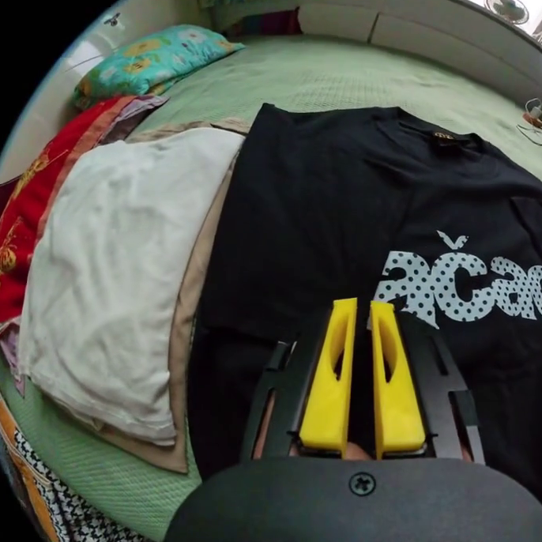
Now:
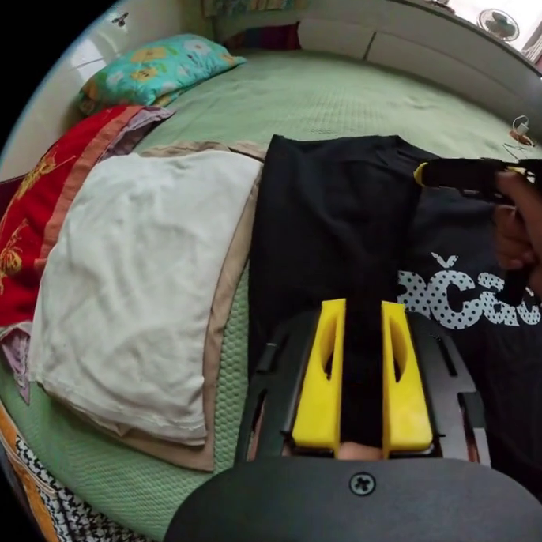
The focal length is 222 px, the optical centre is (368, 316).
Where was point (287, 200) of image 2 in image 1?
[269, 173]
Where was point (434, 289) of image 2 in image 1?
[439, 273]
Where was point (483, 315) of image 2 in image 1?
[497, 306]
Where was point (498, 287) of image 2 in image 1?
[514, 274]
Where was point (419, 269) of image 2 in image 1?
[422, 250]
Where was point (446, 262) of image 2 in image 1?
[454, 243]
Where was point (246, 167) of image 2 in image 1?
[226, 142]
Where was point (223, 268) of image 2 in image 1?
[193, 250]
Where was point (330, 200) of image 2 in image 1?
[319, 172]
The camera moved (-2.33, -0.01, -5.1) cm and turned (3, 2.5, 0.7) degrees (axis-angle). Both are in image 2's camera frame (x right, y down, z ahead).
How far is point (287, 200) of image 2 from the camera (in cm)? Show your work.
Match in image 1: (269, 173)
Lens distortion: too large to triangulate
Depth ≈ 30.5 cm
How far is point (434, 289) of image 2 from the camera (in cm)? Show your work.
Match in image 1: (439, 273)
Lens distortion: small
Corrected for the turn = (439, 273) rotated by (-3, -2.5, -0.7) degrees = (427, 285)
Shift in x = 427 - 434 = -7 px, too small to triangulate
Depth ≈ 34.7 cm
